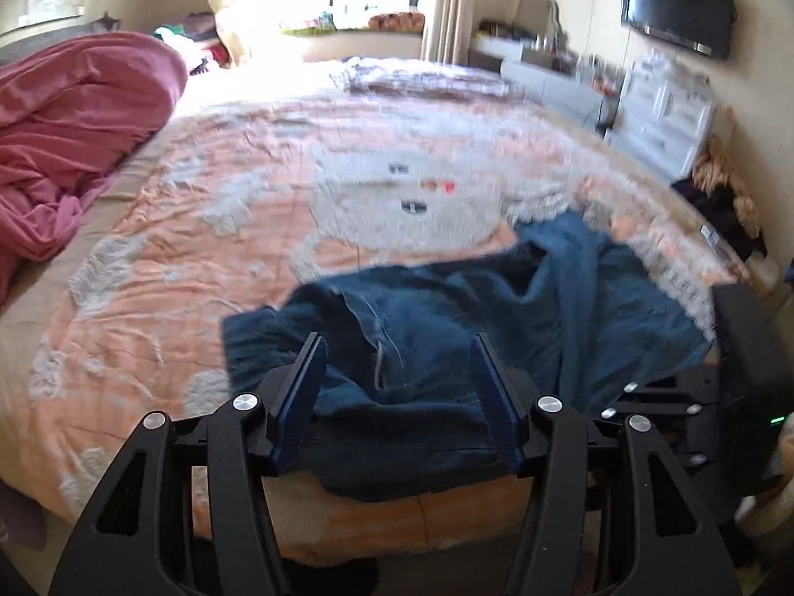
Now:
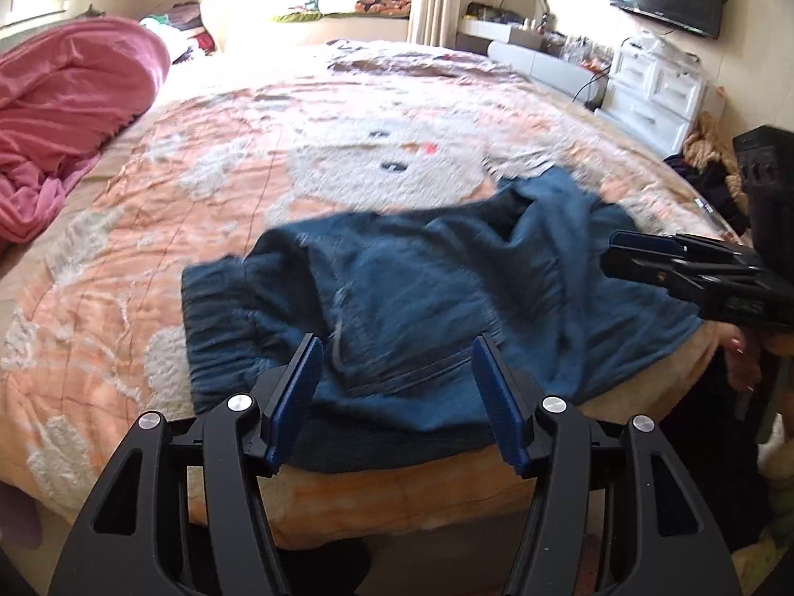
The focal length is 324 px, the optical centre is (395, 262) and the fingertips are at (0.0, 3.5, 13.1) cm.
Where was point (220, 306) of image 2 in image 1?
[258, 349]
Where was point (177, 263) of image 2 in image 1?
[209, 305]
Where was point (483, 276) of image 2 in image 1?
[499, 328]
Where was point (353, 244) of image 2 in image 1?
[382, 293]
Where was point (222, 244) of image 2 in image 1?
[251, 286]
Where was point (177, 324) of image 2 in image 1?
[215, 367]
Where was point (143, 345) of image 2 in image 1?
[181, 386]
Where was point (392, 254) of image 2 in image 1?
[418, 305]
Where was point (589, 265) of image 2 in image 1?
[596, 310]
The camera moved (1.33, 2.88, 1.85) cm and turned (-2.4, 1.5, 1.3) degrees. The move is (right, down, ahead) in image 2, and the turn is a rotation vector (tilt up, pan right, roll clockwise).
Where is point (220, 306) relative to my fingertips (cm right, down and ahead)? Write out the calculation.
Match in image 1: (258, 349)
Lens distortion: too large to triangulate
Depth: about 15.0 cm
Right of the camera: about -9.1 cm
Down from the camera: about 2.3 cm
From the fingertips = (right, down, depth) - fingertips = (-9.1, 2.3, 15.0) - (0.0, 3.5, 13.1) = (-9.1, -1.2, 1.9) cm
If I closed now, would that point be between the fingertips? no
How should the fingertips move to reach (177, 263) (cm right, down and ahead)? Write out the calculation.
Match in image 1: (209, 305)
Lens distortion: too large to triangulate
Depth: about 22.8 cm
Right of the camera: about -18.3 cm
Down from the camera: about 0.1 cm
From the fingertips = (right, down, depth) - fingertips = (-18.3, 0.1, 22.8) - (0.0, 3.5, 13.1) = (-18.3, -3.4, 9.7) cm
If I closed now, would that point be between the fingertips? no
